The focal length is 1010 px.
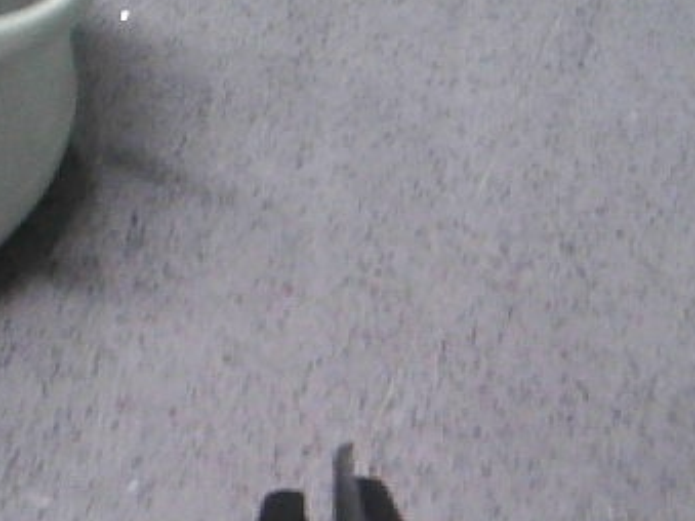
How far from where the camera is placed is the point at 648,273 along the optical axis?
0.40 m

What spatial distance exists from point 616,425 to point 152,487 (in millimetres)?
157

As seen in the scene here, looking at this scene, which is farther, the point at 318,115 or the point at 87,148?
the point at 318,115

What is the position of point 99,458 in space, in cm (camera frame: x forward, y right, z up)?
(31.8, -7.9, -6.3)

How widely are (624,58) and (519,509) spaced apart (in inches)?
10.50

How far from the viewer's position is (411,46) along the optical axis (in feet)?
1.63

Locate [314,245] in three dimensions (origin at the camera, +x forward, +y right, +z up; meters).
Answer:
(0.394, -0.013, 0.006)

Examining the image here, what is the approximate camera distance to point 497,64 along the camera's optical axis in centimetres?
49.1

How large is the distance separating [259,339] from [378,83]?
0.540 feet

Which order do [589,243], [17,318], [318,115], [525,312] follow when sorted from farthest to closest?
[318,115], [589,243], [525,312], [17,318]

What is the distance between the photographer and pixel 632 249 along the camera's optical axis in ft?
1.34

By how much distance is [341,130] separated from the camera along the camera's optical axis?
445mm

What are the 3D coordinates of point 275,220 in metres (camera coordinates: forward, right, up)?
(0.401, -0.029, 0.016)

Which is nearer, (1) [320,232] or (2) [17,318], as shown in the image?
(2) [17,318]

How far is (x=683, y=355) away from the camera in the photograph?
1.219ft

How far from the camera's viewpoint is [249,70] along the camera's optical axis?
1.541ft

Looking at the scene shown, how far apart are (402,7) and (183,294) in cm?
22.3

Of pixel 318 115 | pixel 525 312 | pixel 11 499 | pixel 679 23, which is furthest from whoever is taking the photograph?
pixel 679 23

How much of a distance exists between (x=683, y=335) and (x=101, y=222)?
225 millimetres

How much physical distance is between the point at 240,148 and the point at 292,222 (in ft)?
0.16

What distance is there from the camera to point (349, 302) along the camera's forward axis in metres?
0.37

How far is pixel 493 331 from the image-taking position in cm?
37.1

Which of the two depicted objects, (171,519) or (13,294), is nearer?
(171,519)
